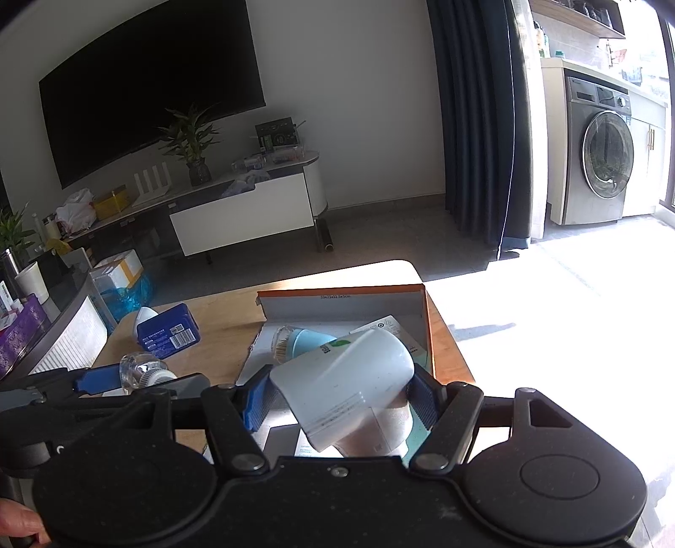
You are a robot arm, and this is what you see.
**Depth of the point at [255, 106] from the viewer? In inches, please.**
52.7

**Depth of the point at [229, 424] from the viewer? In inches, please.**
2.8

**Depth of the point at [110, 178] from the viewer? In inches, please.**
55.4

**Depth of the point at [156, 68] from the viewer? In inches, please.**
42.9

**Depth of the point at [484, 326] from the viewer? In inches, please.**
36.7

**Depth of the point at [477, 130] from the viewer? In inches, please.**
43.1

